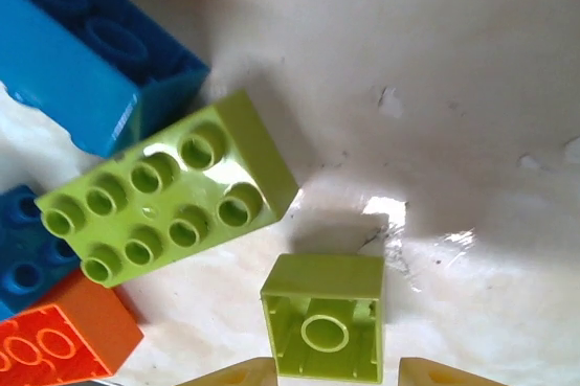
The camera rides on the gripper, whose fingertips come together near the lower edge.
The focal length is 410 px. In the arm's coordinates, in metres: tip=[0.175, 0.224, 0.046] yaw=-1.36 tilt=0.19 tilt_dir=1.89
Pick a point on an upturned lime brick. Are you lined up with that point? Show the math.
Upturned lime brick: at (325, 333)
Spot straight below the gripper: (352, 315)
Error right in the image ≈ -0.008 m
Error up in the image ≈ -0.009 m
Image right, in the arm's axes = (cos(yaw), sin(yaw)) = (cos(-1.36), sin(-1.36)) = (0.209, -0.978)
Image up, in the arm's axes = (-sin(yaw), cos(yaw)) = (0.978, 0.209)
Move = error right × image right + error up × image up = -0.008 × (0.209, -0.978) + (-0.009) × (0.978, 0.209) = (-0.010, 0.006) m
Goal = tip + move = (0.175, 0.224) + (-0.010, 0.006) = (0.165, 0.230) m
Distance to move = √((-0.010)² + 0.006²) = 0.012 m
Lined up (within 0.02 m)? 0.012 < 0.02, so yes
